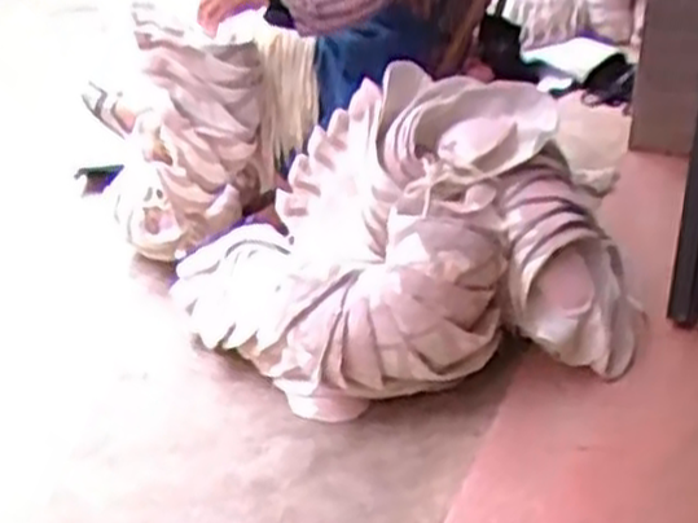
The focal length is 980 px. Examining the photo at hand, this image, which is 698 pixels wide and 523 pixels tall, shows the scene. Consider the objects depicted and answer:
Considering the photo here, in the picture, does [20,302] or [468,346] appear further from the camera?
[20,302]

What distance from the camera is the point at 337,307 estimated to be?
54.03 inches

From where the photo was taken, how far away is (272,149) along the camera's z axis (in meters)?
1.859

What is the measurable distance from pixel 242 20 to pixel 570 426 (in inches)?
37.02

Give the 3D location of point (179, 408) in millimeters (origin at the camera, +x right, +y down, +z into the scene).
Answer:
(-259, 224, 1509)

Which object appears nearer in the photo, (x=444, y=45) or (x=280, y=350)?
(x=280, y=350)

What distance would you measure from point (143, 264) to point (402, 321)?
720mm

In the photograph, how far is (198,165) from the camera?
1698 mm

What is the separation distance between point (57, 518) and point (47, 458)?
0.139 meters

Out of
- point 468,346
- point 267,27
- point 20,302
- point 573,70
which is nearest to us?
point 468,346

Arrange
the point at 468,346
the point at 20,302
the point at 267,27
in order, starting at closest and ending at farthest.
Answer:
the point at 468,346, the point at 267,27, the point at 20,302

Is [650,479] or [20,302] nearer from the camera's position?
[650,479]

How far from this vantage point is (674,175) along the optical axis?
87.65 inches

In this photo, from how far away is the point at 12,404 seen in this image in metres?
1.623

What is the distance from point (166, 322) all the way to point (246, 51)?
49.7 cm

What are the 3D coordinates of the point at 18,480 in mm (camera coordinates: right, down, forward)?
(-465, 309, 1398)

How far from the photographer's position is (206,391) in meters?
1.540

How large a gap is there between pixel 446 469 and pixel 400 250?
1.015 feet

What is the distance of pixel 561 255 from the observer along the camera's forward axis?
145.8 centimetres

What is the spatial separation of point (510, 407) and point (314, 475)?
29.3 centimetres

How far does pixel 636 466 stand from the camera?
1281mm

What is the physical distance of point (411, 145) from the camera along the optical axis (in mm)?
1464

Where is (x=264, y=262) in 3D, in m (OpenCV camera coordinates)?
(-0.134, 0.001, 1.567)
